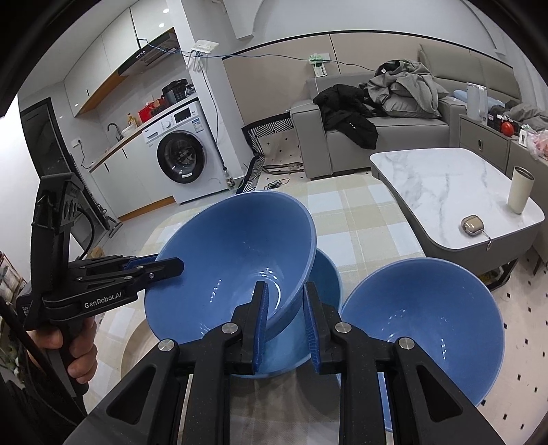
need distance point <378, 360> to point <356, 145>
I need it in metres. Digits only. 1.623
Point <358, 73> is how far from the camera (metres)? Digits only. 1.536
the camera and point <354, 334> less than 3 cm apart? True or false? False
